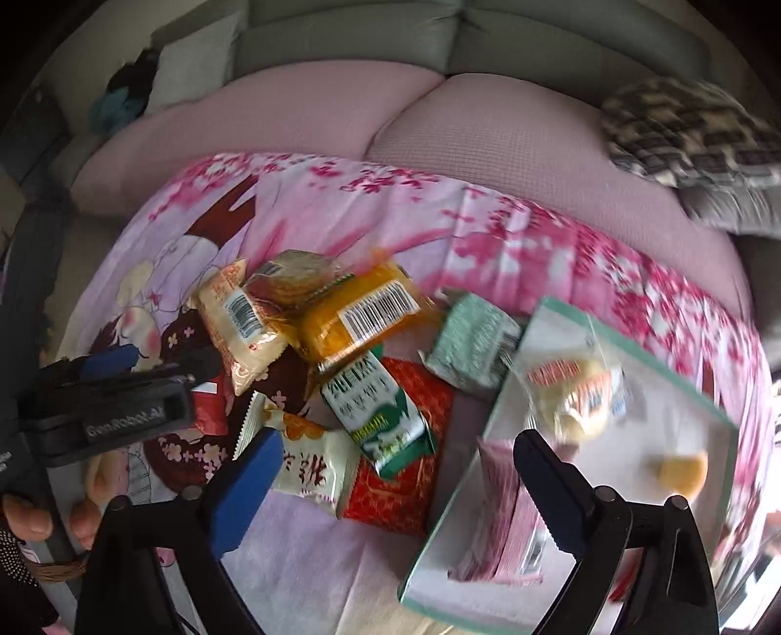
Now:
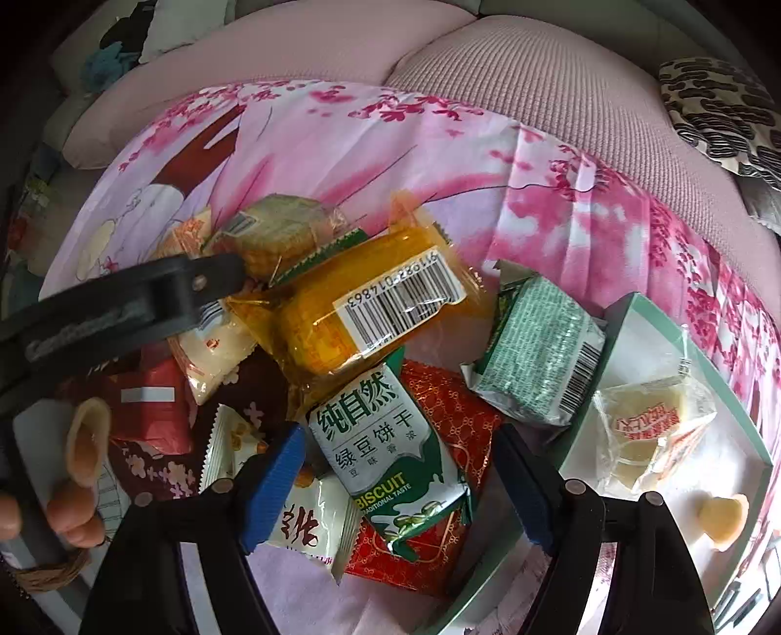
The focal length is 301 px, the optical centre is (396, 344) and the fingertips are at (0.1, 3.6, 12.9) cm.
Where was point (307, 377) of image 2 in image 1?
[321, 360]
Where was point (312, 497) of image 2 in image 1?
[323, 445]
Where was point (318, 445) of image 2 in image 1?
[327, 404]
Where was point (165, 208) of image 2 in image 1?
[201, 256]
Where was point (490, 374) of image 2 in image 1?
[436, 353]
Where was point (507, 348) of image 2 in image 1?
[447, 337]
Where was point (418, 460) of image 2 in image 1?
[392, 405]
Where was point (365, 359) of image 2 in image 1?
[358, 348]
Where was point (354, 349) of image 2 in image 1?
[350, 340]
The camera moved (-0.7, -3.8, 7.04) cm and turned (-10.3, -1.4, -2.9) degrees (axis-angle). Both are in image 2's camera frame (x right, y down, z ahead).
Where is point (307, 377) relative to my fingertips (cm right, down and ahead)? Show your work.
Match in image 1: (321, 360)
Lens distortion: small
Without the rotation = (321, 360) rotated by (10.3, 1.4, 2.9) degrees = (329, 302)
Shift in y = 302 - 377 = -75 px
Pixels from centre = 302 - 344 = -42 px
Depth = (focal length * move down - pixels from centre * move ahead) / shift = (301 * (-3.8) - (-42) * 7.04) / (-75) = (-1143.8 - (-295.68)) / (-75) = -848.12 / (-75) = 11.3 cm
Right of the camera: about -3.5 cm
Down from the camera: about 1.3 cm
Offset = (right, down, depth) - fingertips = (-3.5, 1.3, 11.3) - (0.1, 3.6, 12.9) = (-3.6, -2.3, -1.6) cm
Between the fingers? no
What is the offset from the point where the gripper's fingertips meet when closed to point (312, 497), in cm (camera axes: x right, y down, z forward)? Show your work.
Match in image 1: (323, 445)
Lens distortion: too large to triangulate
Depth: about 11.5 cm
Right of the camera: about -3.6 cm
Down from the camera: about 6.6 cm
Offset = (right, down, depth) - fingertips = (-3.6, 6.6, 11.5) - (0.1, 3.6, 12.9) = (-3.7, 3.0, -1.4) cm
Between the fingers? no
